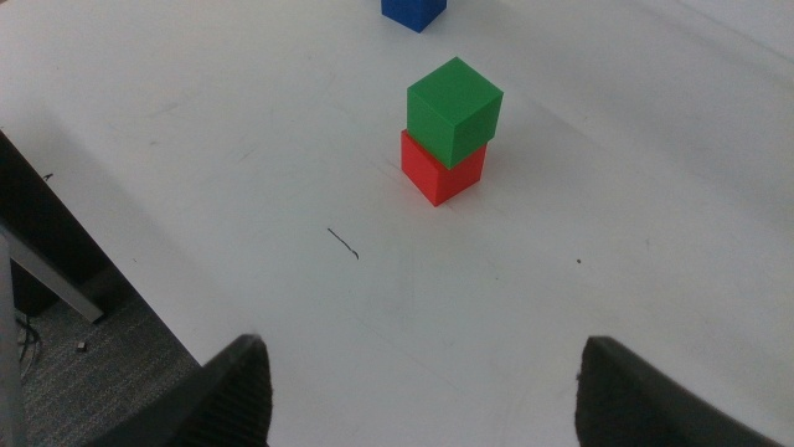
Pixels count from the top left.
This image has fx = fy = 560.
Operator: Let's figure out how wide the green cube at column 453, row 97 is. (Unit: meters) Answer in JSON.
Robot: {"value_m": 0.068}
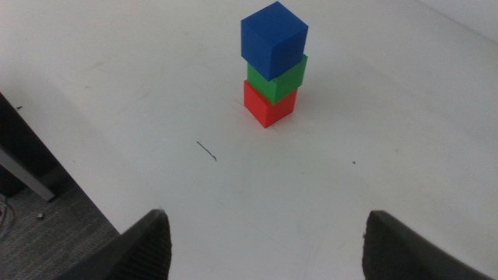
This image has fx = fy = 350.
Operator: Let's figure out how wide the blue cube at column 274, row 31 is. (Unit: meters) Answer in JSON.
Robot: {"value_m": 0.074}
